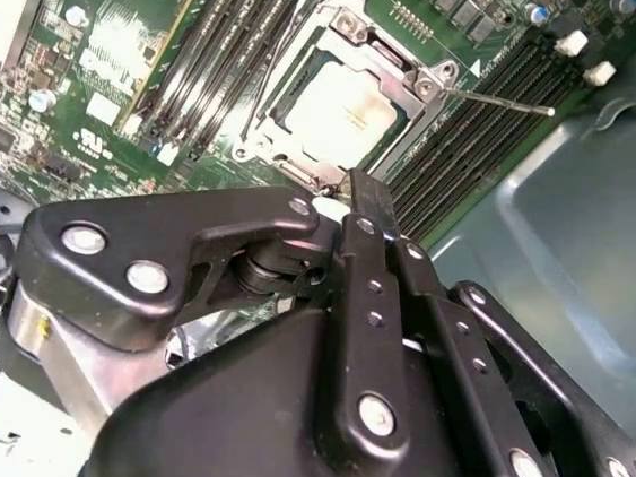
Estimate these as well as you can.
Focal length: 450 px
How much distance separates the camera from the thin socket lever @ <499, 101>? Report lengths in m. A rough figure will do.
Around 0.21 m.
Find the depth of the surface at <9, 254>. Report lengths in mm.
Somewhere near 251 mm.
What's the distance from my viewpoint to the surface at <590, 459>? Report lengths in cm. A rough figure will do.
Close to 8 cm.
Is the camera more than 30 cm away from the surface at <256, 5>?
no
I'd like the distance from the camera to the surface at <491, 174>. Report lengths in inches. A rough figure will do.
Depth: 9 in.
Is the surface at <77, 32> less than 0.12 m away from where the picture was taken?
no
